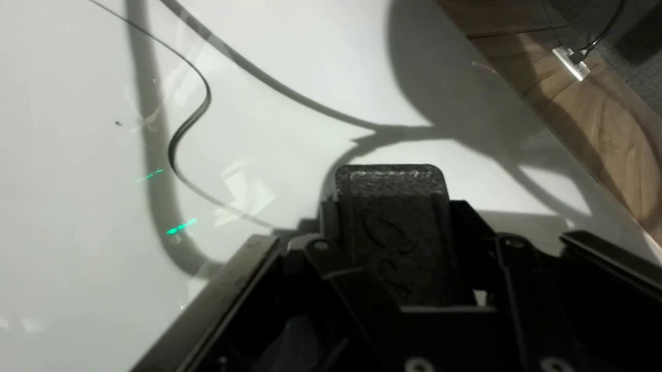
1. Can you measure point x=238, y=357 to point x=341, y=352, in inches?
About 0.9 in.
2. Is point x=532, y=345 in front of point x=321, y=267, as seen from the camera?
Yes.
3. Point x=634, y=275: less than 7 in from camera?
Yes.
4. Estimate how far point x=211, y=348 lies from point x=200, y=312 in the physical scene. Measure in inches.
About 0.5 in.
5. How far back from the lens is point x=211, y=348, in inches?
About 3.2 in.
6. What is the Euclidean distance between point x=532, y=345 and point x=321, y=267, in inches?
About 2.1 in.
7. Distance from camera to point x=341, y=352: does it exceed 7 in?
No.
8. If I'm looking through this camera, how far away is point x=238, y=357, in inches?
About 3.3 in.
